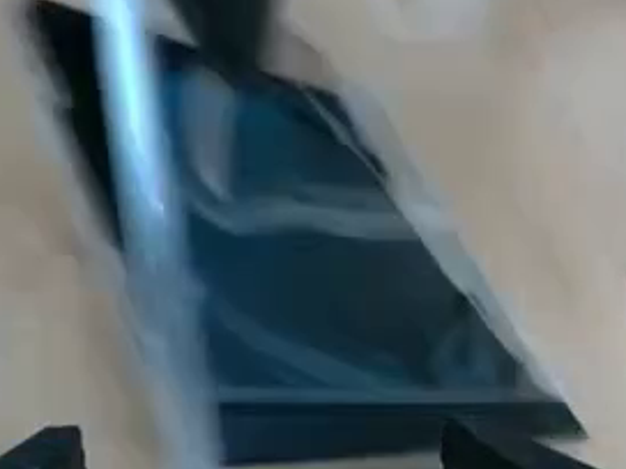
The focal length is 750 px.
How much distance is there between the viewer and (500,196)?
24.7 cm

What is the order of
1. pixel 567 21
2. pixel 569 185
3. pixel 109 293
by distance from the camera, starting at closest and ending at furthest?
1. pixel 109 293
2. pixel 569 185
3. pixel 567 21

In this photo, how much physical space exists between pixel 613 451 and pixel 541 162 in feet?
0.33

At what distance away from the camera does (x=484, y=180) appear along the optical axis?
0.25 metres

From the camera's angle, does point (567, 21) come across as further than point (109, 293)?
Yes

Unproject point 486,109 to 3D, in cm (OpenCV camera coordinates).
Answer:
(5.8, -4.2, 27.4)

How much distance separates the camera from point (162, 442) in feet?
0.59

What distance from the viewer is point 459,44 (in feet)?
0.97

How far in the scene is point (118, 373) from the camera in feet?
0.62

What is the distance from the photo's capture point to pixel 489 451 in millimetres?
95

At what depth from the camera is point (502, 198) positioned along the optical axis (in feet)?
0.81

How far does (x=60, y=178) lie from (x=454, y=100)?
0.14 m

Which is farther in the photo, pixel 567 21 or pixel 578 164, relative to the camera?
pixel 567 21

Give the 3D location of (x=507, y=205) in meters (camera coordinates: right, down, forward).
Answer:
(0.059, -0.008, 0.246)

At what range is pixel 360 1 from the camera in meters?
0.31

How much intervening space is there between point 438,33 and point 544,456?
0.754 ft

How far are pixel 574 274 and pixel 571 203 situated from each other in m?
0.03

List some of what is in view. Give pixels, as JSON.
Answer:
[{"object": "case", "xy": [332, 325]}]
